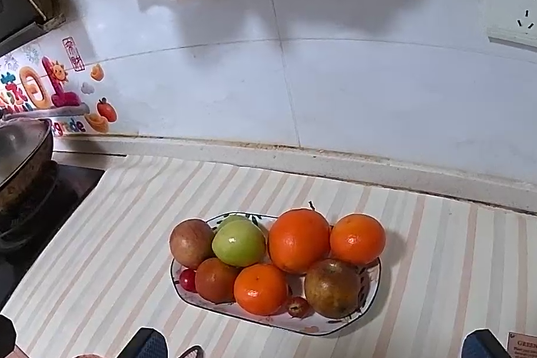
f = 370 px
### If the photo were rotated 90 degrees clockwise, would the dark reddish fruit at pixel 216,279 appear below or above the brown-green fruit at pixel 332,288?
above

### Does nudging the dark reddish fruit at pixel 216,279 on its left side, as the camera sees it, move it closer or farther, relative to the brown-green fruit at pixel 332,288?
closer

### To hold on to the part of the oval plate at pixel 368,293 with a single half-width crop, which side should I cut away, left or right?
left

